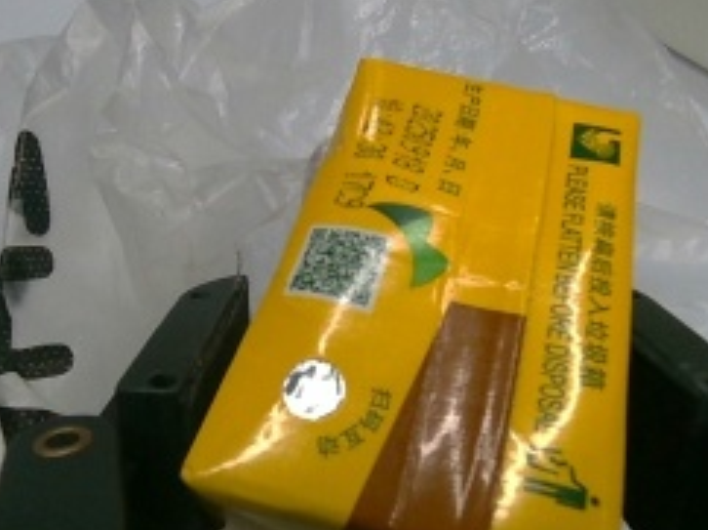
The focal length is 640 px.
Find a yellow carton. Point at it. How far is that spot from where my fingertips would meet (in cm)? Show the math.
Where the fingertips would meet: at (394, 329), depth ≈ 11.4 cm
Yellow carton: at (405, 452), depth ≈ 5.2 cm
Forward = object depth - fingertip depth = 5.2 - 11.4 = -6.2 cm
Right of the fingertips ≈ -0.4 cm
Down from the fingertips ≈ 0.6 cm
Total distance = √(forward² + right² + down²) = √((-6.2)² + (-0.4)² + 0.6²) = 6.2 cm
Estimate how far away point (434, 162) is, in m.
0.079
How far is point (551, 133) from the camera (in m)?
0.083
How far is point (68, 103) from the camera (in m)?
0.125
